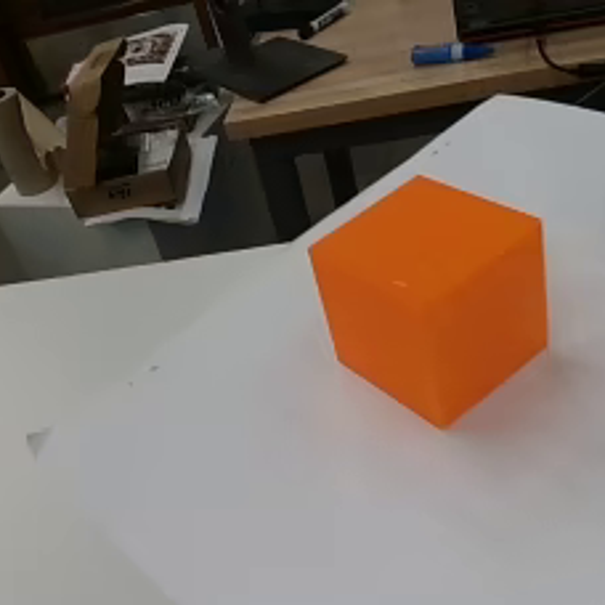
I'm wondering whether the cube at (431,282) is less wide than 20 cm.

Yep

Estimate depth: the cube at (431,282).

8.9 in

